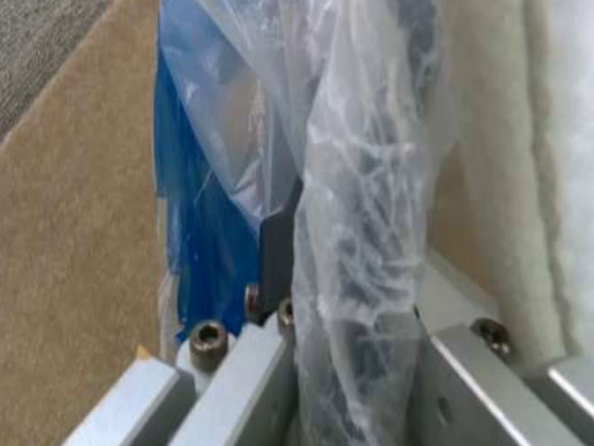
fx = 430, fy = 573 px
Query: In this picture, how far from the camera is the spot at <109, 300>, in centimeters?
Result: I'd say 44.9 centimeters.
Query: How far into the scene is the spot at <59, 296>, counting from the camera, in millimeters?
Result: The camera is 436 millimeters from the spot at <59, 296>.
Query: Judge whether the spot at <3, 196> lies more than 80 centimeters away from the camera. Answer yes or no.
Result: No
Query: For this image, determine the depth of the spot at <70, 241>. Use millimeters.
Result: That's 455 millimeters.
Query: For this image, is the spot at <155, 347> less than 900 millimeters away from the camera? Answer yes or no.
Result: Yes
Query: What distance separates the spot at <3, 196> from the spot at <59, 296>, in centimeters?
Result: Roughly 10.7 centimeters.
